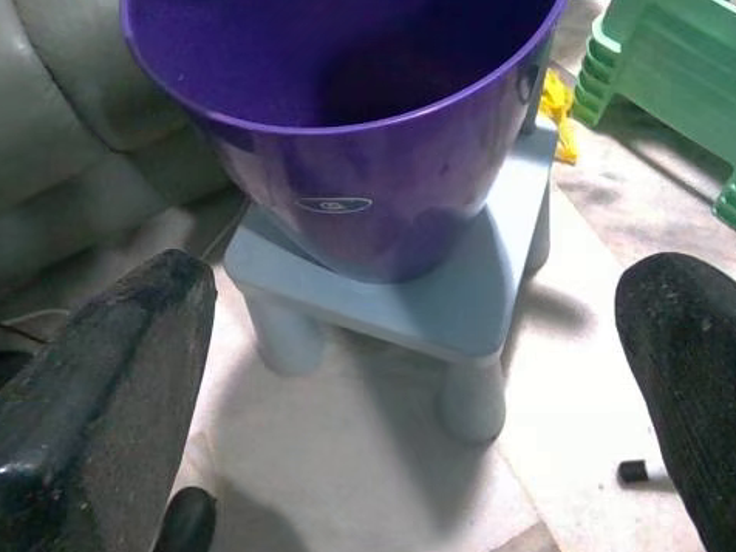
Q: If I'm looking through this camera, how far away is the surface at (574,311)? Answer in centimeters. Number only.
A: 86.6
Q: From this vantage point, how far off is the surface at (268,424)? Answer in centimeters. Number only.
A: 85.7
Q: How far from the camera would you say the surface at (57,81) is? Answer in centimeters. Number only.
A: 62.4
